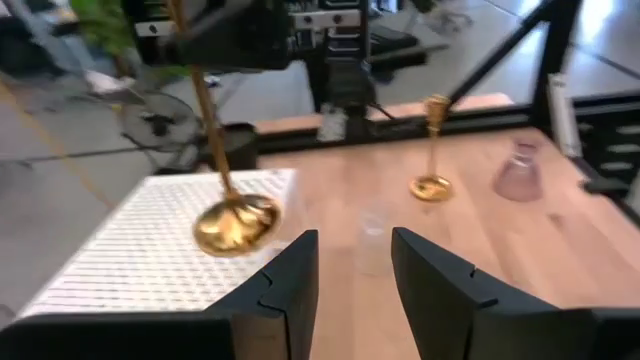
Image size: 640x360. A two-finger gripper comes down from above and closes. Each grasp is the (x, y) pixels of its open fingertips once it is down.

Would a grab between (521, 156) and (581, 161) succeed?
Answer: No

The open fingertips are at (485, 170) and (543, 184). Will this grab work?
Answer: No

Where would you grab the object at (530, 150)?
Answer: [[496, 155], [546, 168]]

